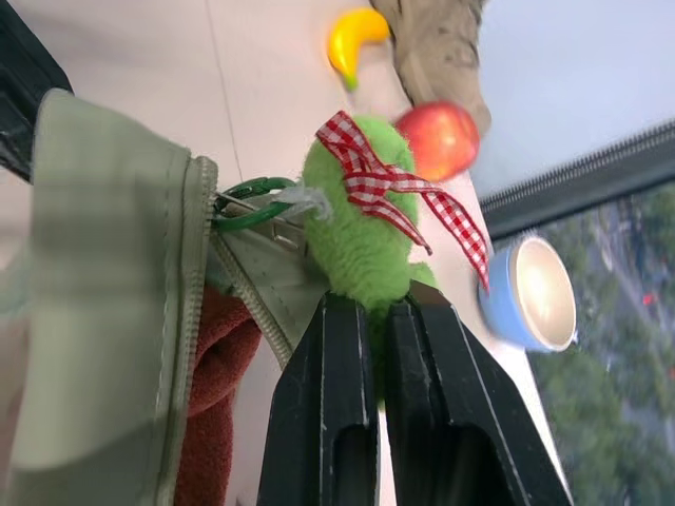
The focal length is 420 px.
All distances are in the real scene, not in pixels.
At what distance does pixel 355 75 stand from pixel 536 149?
36.3 cm

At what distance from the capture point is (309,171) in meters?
0.10

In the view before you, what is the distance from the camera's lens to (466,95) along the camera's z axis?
47.5 centimetres

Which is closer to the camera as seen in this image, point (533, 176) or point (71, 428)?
point (71, 428)

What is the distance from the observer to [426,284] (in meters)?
0.09

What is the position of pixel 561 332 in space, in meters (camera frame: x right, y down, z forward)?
(0.249, 0.086, 0.453)

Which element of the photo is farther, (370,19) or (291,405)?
(370,19)

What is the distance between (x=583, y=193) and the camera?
24.13 inches

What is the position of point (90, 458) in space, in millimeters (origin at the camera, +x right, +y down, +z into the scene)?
(-47, 40, 80)

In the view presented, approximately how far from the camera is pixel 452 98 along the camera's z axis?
0.47 meters

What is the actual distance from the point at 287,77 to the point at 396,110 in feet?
0.48

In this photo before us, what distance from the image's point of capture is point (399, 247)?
0.09 metres

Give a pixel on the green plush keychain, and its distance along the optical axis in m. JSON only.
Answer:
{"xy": [359, 237], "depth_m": 0.087}

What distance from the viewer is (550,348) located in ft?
1.38

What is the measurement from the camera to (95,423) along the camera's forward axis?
8.1 cm

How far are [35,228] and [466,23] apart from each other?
1.654 feet

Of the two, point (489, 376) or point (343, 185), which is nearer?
point (489, 376)

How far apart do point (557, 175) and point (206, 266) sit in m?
0.64
